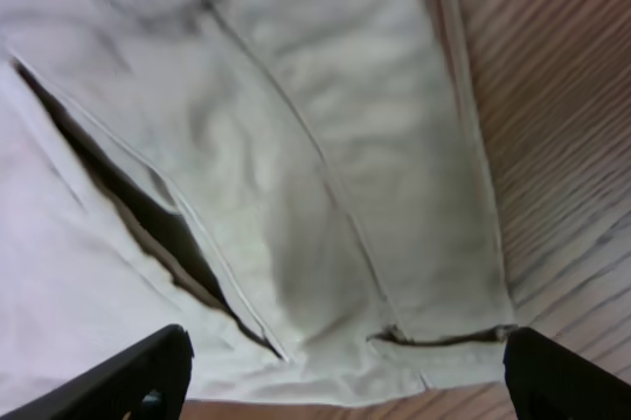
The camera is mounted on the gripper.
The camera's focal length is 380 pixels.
Q: How far does the arm still need to advance before the fingertips are even with the pocket slit at x=152, y=233? Report lengths in metres. Number only.
A: 0.107
Q: what's the side-to-side gap from the fingers to the pocket slit at x=152, y=233
Report lengths in metres.
A: left by 0.106
